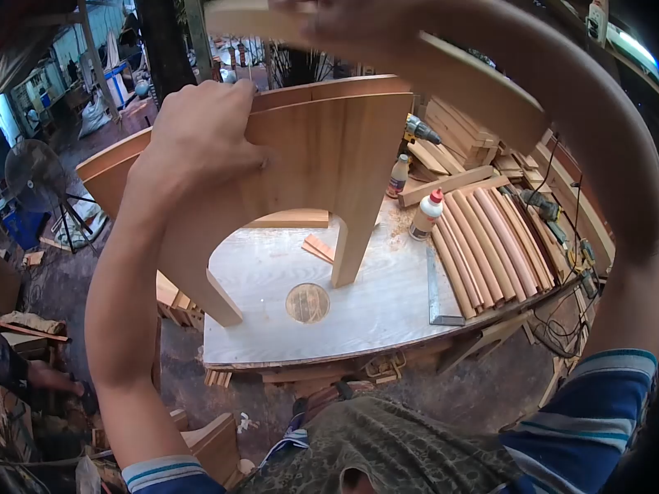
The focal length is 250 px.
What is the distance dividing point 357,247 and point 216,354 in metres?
0.44

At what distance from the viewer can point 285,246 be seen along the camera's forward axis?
2.469 feet

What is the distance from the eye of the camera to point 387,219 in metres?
0.83

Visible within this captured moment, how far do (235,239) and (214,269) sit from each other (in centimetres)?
11.8

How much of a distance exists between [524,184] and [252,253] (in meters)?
1.34

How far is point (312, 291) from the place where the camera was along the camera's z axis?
0.69 m

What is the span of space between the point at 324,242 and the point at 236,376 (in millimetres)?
1041

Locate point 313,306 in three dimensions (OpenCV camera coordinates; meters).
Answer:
(-0.041, 0.158, 0.659)

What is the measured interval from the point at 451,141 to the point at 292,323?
99.3 cm

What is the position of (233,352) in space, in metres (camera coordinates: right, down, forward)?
(-0.237, 0.266, 0.565)

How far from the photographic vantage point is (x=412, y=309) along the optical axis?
66.4cm

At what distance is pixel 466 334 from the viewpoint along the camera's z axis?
1209mm

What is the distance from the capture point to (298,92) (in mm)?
215

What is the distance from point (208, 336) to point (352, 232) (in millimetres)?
455

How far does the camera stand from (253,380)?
1240 mm

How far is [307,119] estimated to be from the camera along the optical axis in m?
0.24

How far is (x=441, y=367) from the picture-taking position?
50.52 inches

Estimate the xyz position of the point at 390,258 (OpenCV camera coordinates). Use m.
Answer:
(0.185, 0.035, 0.749)
